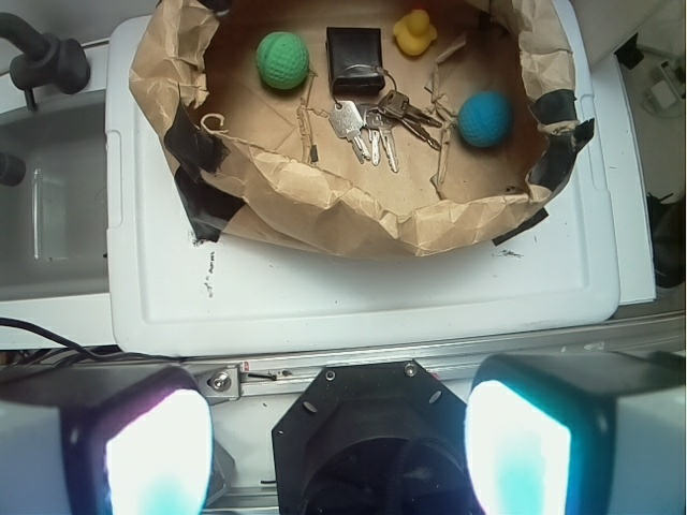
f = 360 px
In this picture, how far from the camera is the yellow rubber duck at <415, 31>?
The picture puts the yellow rubber duck at <415, 31> at a depth of 26.8 cm.

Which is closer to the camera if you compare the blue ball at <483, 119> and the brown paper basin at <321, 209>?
Of the blue ball at <483, 119> and the brown paper basin at <321, 209>, the camera is closer to the brown paper basin.

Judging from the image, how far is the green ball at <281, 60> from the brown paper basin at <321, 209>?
As the crow flies, the green ball at <281, 60> to the brown paper basin at <321, 209> is 15.1 cm.

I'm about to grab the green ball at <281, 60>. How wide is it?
The width across the green ball at <281, 60> works out to 4.1 cm.

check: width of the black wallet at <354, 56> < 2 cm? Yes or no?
no

